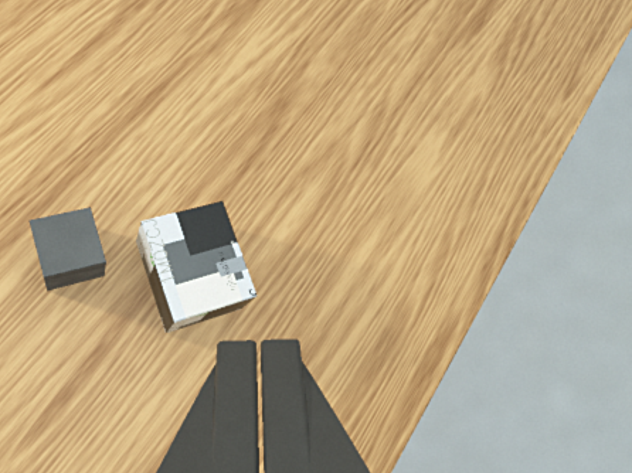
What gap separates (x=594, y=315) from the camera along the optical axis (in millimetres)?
1593

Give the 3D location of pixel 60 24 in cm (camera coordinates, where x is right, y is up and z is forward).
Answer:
(-17.5, 14.5, 40.8)

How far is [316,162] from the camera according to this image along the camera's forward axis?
446 millimetres

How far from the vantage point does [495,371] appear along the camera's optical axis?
4.738 ft

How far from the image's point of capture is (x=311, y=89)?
463 millimetres

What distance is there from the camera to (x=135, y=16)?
43.0 cm

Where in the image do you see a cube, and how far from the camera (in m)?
[68, 248], 0.333 m

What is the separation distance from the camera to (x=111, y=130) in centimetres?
39.8

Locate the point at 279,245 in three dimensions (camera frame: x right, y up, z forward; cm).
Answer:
(-2.5, -0.6, 41.6)

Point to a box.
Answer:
(194, 265)

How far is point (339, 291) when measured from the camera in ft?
1.38

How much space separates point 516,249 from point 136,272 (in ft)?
4.40

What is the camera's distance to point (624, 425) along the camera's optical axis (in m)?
1.52
